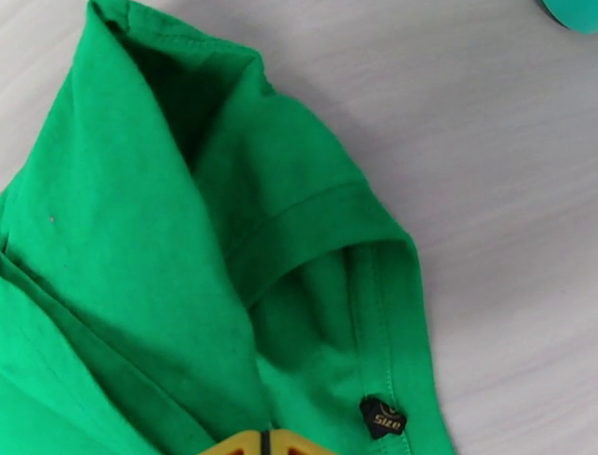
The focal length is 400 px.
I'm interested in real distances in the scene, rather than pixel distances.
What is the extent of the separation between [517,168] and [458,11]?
0.212 ft

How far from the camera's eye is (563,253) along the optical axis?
12.0 centimetres

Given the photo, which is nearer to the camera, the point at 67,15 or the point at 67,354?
the point at 67,354

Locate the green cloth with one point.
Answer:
(142, 273)

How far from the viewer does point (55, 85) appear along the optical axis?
0.514 feet

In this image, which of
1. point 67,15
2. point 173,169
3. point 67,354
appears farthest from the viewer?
point 67,15

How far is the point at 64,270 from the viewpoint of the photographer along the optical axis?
137 millimetres

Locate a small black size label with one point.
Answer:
(383, 418)

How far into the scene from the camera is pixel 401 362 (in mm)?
128

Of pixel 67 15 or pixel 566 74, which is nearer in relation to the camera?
pixel 566 74

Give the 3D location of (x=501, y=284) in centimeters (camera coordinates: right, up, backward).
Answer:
(7.2, -1.9, -12.4)

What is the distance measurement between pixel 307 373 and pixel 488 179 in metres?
0.09

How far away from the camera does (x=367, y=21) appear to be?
0.13m

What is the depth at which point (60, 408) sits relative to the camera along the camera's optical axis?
14.5cm

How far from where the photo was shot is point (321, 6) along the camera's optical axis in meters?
0.14

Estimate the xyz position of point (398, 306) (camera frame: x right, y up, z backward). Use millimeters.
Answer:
(34, -26, -129)

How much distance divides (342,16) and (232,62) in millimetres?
46

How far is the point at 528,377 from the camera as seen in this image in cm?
12.1

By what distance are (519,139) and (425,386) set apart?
0.311ft
